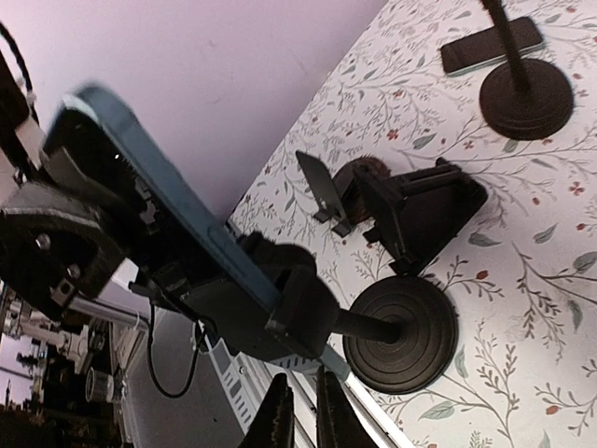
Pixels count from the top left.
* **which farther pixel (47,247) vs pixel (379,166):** Pixel (379,166).
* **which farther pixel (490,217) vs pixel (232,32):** Pixel (232,32).
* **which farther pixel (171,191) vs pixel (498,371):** Pixel (498,371).
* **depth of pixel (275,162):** 55.9cm.
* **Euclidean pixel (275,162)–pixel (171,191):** 50.5cm.
